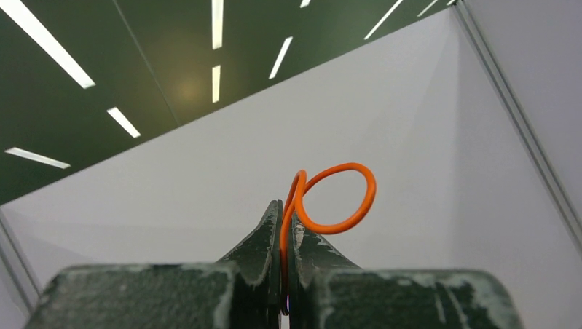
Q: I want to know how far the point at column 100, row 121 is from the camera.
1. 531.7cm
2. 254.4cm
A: 2. 254.4cm
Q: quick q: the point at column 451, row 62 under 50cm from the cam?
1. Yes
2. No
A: 2. No
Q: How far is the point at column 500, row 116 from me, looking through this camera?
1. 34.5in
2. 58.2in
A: 1. 34.5in
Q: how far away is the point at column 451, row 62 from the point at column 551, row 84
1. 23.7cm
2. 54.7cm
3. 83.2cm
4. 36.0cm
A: 1. 23.7cm
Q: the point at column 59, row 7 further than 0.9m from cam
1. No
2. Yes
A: 2. Yes
